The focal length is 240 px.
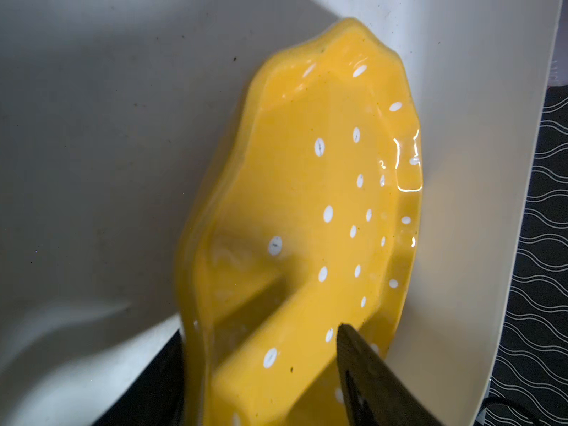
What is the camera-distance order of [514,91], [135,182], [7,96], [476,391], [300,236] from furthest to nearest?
[476,391]
[514,91]
[300,236]
[135,182]
[7,96]

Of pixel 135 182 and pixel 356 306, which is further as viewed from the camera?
pixel 356 306

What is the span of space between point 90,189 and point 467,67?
21.4 centimetres

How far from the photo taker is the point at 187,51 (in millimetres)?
88

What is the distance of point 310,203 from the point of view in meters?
0.112

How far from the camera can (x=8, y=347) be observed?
0.076 meters

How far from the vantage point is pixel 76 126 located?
73 millimetres

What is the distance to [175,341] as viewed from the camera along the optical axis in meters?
0.082

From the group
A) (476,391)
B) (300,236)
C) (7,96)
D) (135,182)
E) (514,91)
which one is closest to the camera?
(7,96)

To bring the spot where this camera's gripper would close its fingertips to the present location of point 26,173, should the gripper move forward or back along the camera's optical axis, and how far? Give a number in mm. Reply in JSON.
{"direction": "back", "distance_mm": 27}

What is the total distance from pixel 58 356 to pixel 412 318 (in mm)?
219

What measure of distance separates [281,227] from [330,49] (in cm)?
6.9

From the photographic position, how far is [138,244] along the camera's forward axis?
0.094 metres

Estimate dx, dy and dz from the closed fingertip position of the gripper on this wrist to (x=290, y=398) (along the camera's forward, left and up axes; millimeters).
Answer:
(26, -10, -39)

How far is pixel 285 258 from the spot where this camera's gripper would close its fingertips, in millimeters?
31

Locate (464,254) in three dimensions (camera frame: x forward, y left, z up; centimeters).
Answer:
(17.9, -12.7, -2.7)

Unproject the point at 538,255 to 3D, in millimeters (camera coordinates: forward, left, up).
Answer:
(519, -511, -79)

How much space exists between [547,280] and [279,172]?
0.687 metres

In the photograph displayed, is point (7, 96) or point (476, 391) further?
point (476, 391)

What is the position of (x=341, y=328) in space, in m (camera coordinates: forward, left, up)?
(0.094, -0.022, -0.041)

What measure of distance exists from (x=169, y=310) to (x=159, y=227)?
1.46 inches

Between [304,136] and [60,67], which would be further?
[304,136]

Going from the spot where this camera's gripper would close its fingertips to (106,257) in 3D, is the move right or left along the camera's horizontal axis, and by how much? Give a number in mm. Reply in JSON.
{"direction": "left", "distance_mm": 61}

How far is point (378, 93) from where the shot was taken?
13.0cm

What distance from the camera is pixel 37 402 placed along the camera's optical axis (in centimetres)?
8.3

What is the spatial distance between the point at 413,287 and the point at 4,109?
0.248m

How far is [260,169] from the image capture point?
0.089 m
